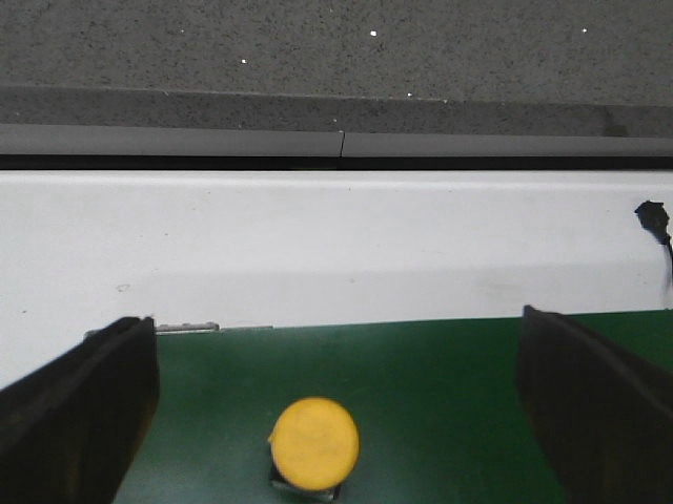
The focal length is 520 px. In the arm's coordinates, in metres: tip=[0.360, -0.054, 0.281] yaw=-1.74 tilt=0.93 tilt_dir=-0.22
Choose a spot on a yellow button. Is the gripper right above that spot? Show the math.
Yellow button: at (313, 440)
Going straight down, the gripper lands at: (302, 463)
Error right in the picture ≈ 0.005 m
Error up in the picture ≈ 0.009 m
Picture right, in the arm's axes = (cos(yaw), sin(yaw)) = (cos(-1.74), sin(-1.74)) = (-0.168, -0.986)
Picture up, in the arm's axes = (-sin(yaw), cos(yaw)) = (0.986, -0.168)
Move = error right · picture right + error up · picture up = 0.005 · (-0.168, -0.986) + 0.009 · (0.986, -0.168) = (0.008, -0.006) m
Goal = tip + move = (0.360, -0.054) + (0.008, -0.006) = (0.368, -0.060) m
Distance to move = √(0.008² + (-0.006)²) = 0.010 m
Lined up (within 0.02 m)? 0.010 < 0.02, so yes
